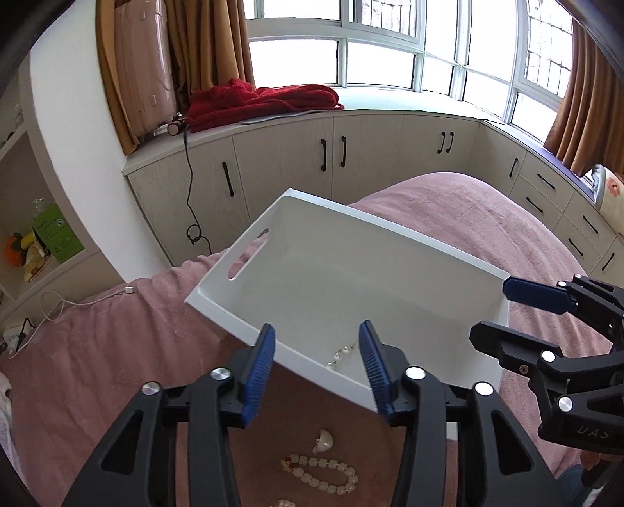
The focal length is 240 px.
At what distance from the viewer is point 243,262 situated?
28.9 cm

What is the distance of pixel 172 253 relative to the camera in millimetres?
800

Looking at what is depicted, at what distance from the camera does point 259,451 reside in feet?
0.603

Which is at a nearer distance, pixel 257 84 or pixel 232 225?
pixel 232 225

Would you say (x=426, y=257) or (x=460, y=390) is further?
(x=426, y=257)

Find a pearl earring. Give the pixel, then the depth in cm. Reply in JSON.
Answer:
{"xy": [338, 354], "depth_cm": 25.8}

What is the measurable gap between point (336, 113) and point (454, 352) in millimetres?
790

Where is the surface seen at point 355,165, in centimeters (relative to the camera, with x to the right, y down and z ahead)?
(17.9, -36.3, 93.0)

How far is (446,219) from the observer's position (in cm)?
39.0

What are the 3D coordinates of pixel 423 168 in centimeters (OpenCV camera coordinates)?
(58.7, -45.8, 111.6)

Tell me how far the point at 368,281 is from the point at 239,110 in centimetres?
67.2

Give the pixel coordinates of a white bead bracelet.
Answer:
(323,470)

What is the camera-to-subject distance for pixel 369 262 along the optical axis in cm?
29.4

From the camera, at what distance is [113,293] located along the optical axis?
1.077ft

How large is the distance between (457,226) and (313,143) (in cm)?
58.7

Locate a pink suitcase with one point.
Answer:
(143, 66)

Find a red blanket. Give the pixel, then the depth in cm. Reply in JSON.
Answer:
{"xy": [266, 100], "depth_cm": 66.9}

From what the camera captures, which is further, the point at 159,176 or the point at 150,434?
the point at 159,176

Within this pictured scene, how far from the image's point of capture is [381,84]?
1.320 metres

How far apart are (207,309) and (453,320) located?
0.296 m

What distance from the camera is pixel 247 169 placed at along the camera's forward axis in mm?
742
